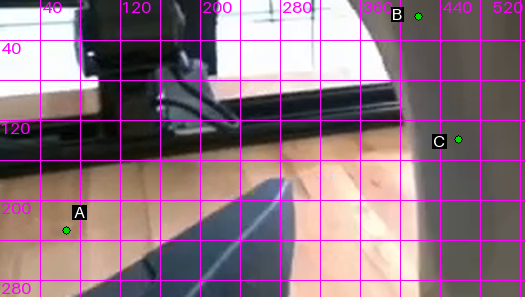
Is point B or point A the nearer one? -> point B
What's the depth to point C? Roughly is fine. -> about 6 cm
